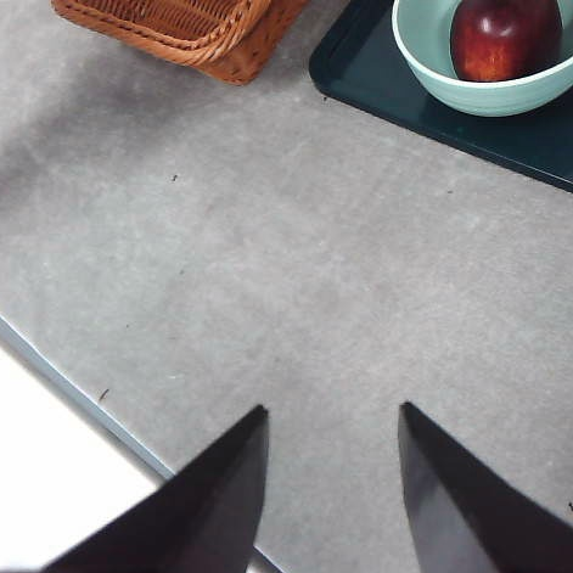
**Question:** Lateral shift needed to align the end effector with the basket near x=225, y=39?
**Answer:** 0.066 meters to the left

**Question:** Does the bowl near x=420, y=21 lie left or right of the jaws?
**Answer:** right

**Question:** How far must the end effector move forward until its tips are level with the basket near x=225, y=39?
**Answer:** 0.274 meters

**Question:** What forward distance along the gripper's pointing direction separates the fingertips from the bowl near x=420, y=21?
**Answer:** 0.262 meters

